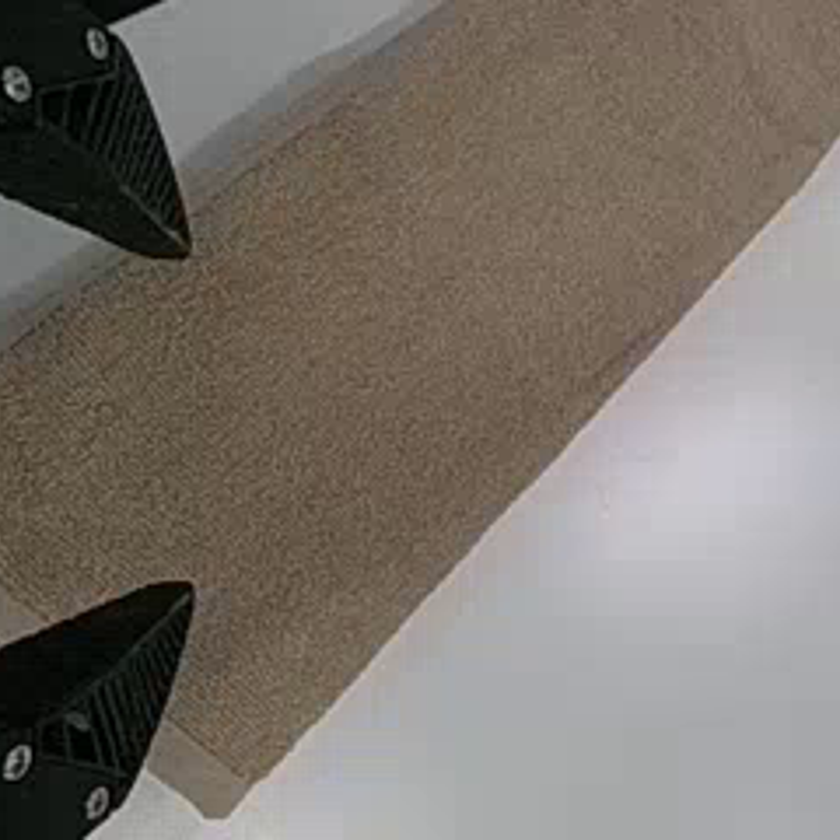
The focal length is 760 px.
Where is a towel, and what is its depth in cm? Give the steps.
Position in the image: (428, 330)
Endpoints: (263, 135), (583, 424)
Apparent span = sqrt((583 - 263)^2 + (424 - 135)^2) = 431 px
True span ≈ 16.6 cm
Depth = focal length * true span / apparent span = 760 * 16.6 / 431 = 29.3 cm
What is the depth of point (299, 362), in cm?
26.6
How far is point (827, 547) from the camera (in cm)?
44.2
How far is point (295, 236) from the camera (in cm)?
26.2
